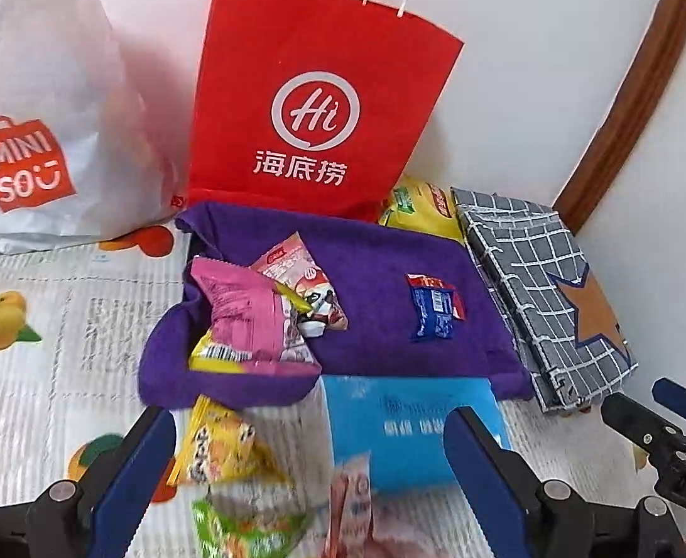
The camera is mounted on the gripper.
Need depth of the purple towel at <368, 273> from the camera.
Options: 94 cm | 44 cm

44 cm

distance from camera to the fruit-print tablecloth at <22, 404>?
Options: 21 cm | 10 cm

21 cm

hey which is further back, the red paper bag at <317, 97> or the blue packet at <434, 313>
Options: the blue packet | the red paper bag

the blue packet

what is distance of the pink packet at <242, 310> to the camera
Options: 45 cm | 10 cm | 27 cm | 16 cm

27 cm

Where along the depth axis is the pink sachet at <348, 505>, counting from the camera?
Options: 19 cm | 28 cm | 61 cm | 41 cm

19 cm

